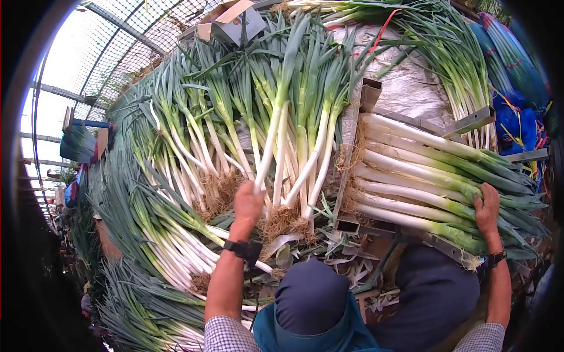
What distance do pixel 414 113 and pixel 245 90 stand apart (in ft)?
2.27

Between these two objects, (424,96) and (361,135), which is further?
(424,96)

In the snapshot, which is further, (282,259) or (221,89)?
(221,89)

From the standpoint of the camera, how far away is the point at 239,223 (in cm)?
41.0

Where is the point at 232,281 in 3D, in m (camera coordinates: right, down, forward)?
(-0.119, 0.205, 0.319)

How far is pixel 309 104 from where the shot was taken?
574 millimetres

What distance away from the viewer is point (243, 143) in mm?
710

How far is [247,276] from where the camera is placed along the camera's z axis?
65.2 centimetres

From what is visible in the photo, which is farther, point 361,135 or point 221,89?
point 221,89

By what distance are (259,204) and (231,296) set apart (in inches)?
9.37

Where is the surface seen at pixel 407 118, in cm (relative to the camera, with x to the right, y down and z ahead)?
(33.3, -18.0, 41.5)

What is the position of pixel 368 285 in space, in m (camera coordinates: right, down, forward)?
(0.297, 0.398, 0.564)

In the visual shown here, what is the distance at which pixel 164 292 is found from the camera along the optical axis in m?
0.61

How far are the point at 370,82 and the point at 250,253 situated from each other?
453mm

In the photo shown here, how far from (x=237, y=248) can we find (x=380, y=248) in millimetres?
520

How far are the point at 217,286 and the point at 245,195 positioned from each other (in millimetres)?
232

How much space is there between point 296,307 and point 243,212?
263mm

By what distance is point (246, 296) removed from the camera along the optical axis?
2.326ft

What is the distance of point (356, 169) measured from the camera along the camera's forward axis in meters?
0.39

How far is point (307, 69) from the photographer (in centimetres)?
56.5

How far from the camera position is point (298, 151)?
0.60 m
